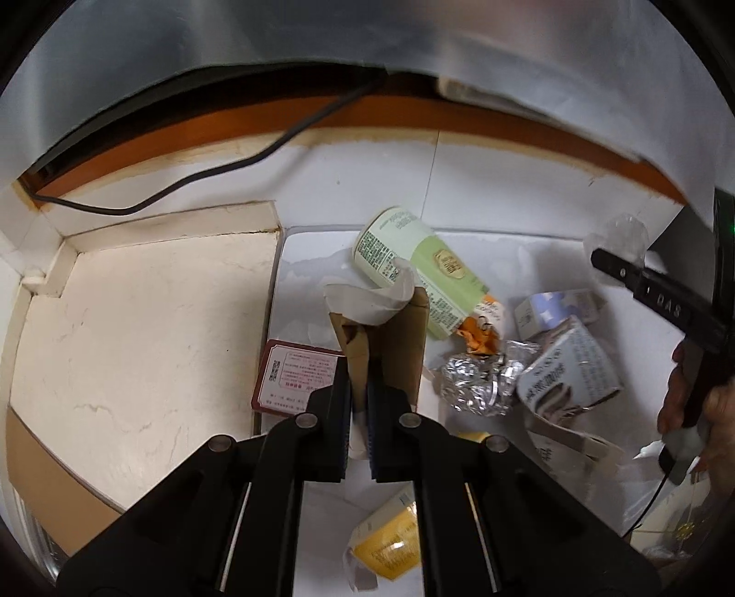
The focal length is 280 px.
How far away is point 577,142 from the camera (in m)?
0.182

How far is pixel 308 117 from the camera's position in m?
0.163

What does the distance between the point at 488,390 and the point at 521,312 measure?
9.6 centimetres

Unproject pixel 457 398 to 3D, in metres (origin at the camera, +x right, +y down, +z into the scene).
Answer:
(0.067, 0.074, 0.180)

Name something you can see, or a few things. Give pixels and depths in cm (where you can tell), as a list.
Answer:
- orange-brown ledge (505, 133): 19.0 cm
- red card (296, 376): 19.0 cm
- cream floor panel (137, 321): 23.2 cm
- green paper cup (418, 269)
- yellow box (391, 546)
- black cable (220, 169)

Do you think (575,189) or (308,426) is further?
(575,189)

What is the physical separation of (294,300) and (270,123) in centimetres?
15.2

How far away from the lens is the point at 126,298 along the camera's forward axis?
0.245 metres

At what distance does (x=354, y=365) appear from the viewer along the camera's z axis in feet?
0.333

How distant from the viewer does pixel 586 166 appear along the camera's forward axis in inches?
8.04

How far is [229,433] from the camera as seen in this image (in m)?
0.187

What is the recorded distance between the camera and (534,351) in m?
0.172

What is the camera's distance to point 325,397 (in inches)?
3.53

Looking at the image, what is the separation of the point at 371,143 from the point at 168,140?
0.577 feet

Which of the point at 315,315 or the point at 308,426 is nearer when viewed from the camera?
the point at 308,426

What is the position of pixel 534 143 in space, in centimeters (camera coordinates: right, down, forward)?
(15.3, -13.3, 19.3)

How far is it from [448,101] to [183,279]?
29.7 centimetres

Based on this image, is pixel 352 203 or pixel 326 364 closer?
pixel 326 364
